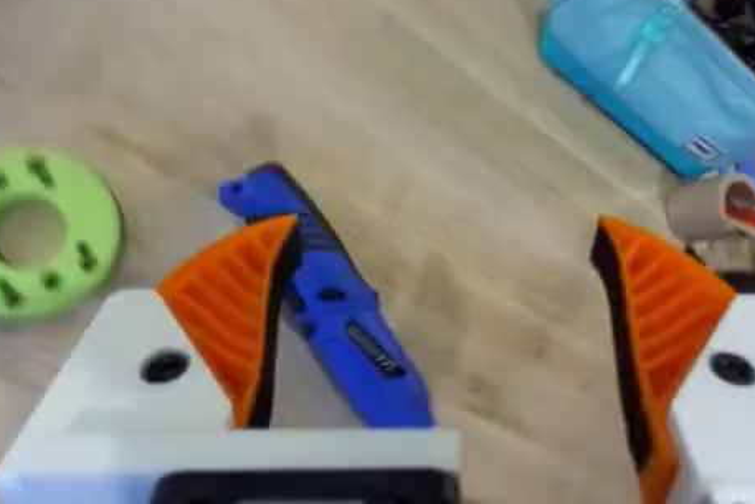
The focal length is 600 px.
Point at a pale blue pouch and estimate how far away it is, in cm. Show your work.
Position in the image: (658, 60)
Edge pixels: (604, 113), (707, 25)
Apparent size = √((707 − 604)² + (113 − 25)²) = 135 px
True size ≈ 10.7 cm
Depth = focal length × true size / apparent size = 600 × 10.7 / 135 = 47.6 cm
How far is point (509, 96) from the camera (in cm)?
49.7
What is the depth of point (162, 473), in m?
0.100
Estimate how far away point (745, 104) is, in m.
0.501
